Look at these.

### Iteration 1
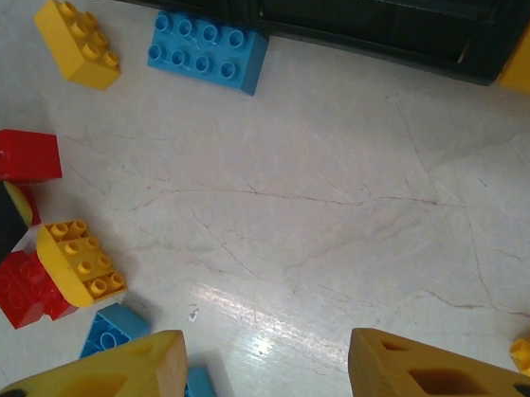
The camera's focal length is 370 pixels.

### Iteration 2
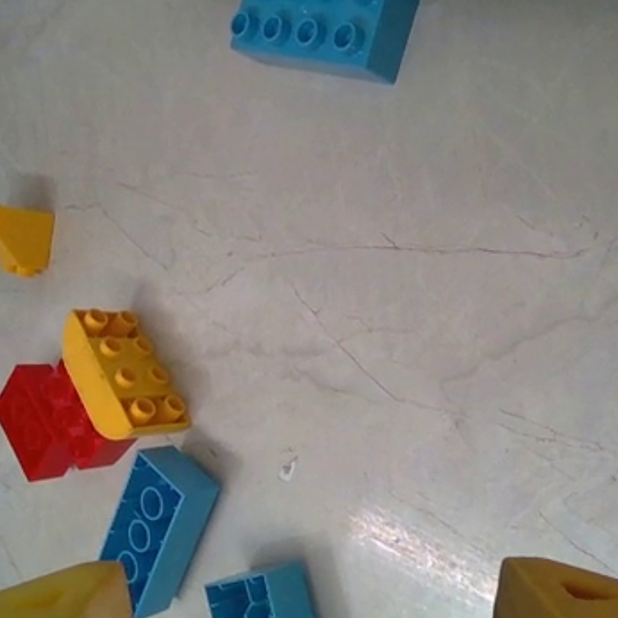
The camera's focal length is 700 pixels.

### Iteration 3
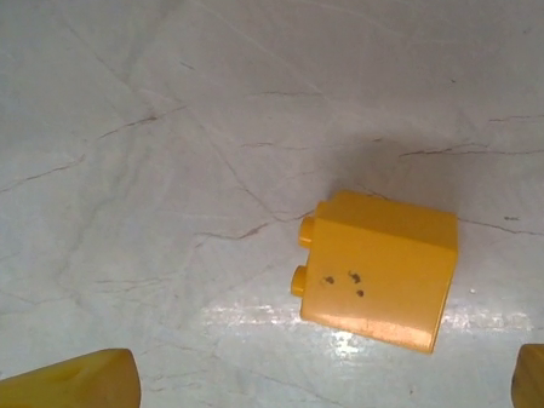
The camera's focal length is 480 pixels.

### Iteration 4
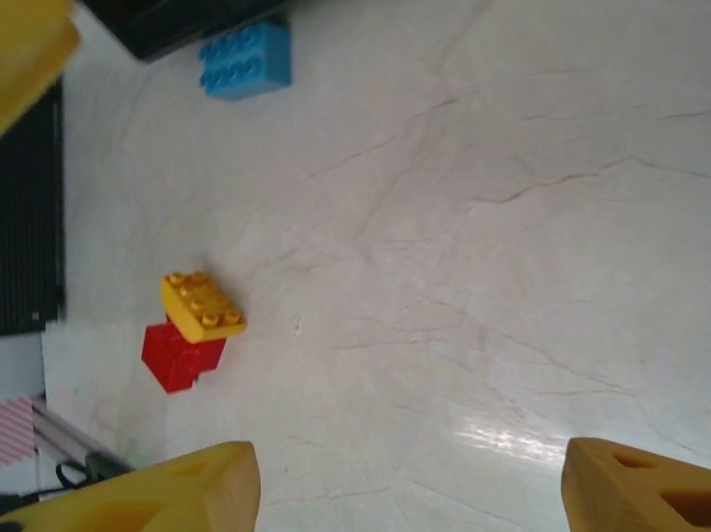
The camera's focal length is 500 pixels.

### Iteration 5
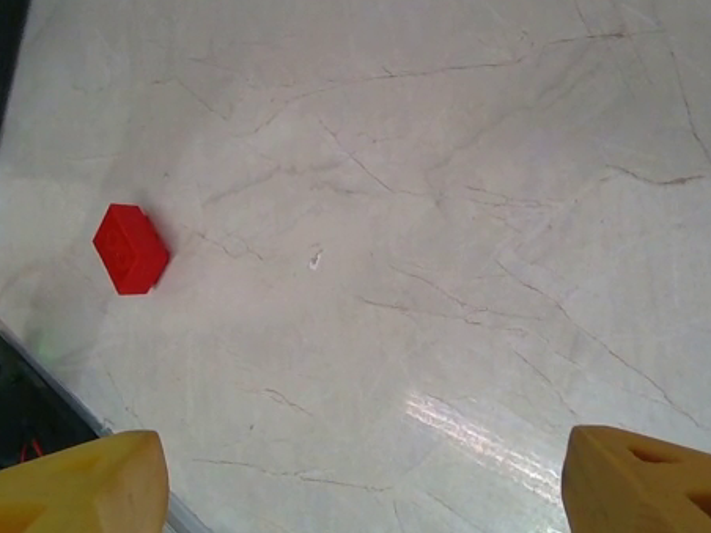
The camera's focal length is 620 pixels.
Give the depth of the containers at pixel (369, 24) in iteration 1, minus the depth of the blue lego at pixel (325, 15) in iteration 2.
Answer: -7.9cm
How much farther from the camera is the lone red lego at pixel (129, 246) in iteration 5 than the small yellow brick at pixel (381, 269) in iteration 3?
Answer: 23.3cm
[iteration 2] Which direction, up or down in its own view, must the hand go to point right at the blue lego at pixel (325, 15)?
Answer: Up
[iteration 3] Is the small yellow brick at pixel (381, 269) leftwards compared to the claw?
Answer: No
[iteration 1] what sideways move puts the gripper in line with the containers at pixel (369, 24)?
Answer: Right by 4.4cm
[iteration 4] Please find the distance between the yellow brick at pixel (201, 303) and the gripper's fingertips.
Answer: 27.5cm
